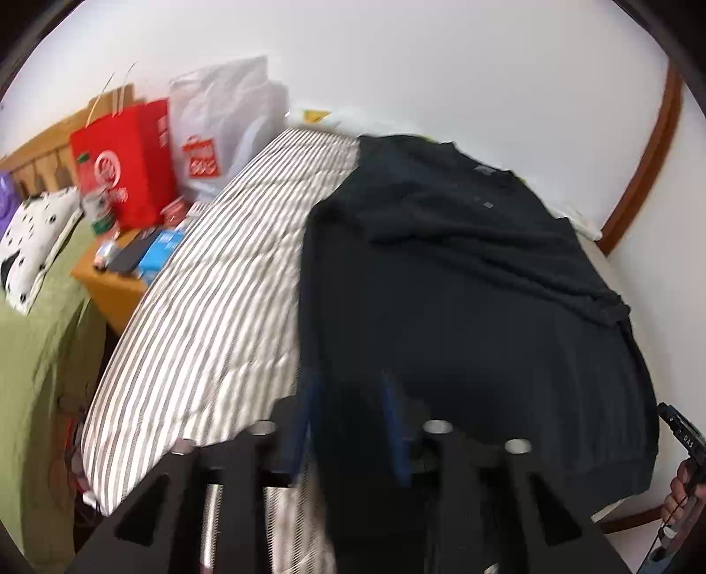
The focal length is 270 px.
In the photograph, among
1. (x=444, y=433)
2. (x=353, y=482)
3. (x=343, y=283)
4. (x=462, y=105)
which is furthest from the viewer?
(x=462, y=105)

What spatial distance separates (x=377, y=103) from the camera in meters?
0.452

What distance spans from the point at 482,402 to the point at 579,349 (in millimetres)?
173

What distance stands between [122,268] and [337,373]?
0.442 m

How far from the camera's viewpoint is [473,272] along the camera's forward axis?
0.807 ft

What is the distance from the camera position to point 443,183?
0.375 meters

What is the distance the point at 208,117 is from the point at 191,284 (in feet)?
1.273

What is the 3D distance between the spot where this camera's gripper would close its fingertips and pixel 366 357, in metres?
0.050

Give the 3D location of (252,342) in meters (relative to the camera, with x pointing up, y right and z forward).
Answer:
(-0.024, -0.066, 0.175)

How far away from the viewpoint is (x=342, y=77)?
0.410m

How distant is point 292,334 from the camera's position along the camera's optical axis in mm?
185

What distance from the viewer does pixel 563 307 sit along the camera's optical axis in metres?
0.251

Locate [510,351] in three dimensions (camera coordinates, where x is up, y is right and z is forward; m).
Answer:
(-0.038, 0.137, 0.199)

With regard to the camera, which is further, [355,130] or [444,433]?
[355,130]

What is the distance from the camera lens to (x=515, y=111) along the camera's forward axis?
0.405m

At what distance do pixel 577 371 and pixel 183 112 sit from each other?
0.708 m

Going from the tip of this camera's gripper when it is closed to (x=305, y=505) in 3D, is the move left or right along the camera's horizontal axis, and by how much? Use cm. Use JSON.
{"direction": "left", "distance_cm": 2.4}

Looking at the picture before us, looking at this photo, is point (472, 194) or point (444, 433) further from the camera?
point (472, 194)

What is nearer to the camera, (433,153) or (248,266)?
(248,266)

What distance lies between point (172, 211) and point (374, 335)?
1.676 feet

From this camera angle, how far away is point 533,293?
9.80 inches

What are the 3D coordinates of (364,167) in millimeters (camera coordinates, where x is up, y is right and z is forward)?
(179, 19, 316)

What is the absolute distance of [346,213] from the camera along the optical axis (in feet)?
0.842

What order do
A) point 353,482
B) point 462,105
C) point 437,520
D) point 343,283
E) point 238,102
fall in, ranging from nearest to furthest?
1. point 437,520
2. point 353,482
3. point 343,283
4. point 238,102
5. point 462,105

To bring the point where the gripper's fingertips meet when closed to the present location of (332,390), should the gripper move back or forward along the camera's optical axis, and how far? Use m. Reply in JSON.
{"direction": "forward", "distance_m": 0.032}

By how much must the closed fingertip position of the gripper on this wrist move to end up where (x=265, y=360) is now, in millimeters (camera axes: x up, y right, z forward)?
(-1, -55, 39)

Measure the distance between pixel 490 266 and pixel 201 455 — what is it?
0.290 m
